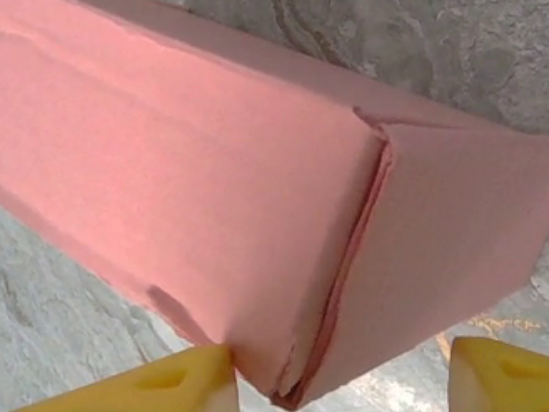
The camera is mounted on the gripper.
Q: in the gripper's own frame, how should the end effector translate to align with the paper box seen at column 311, row 216? Use a full sentence.
Answer:
Depth aside, aligning with the paper box seen at column 311, row 216 needs a move of 0.2 inches left and 0.9 inches up.
Could you estimate how far the paper box seen at column 311, row 216 is from the camera? Use a full sentence.
Answer:
From where the picture was taken, the paper box seen at column 311, row 216 is about 3.4 inches away.
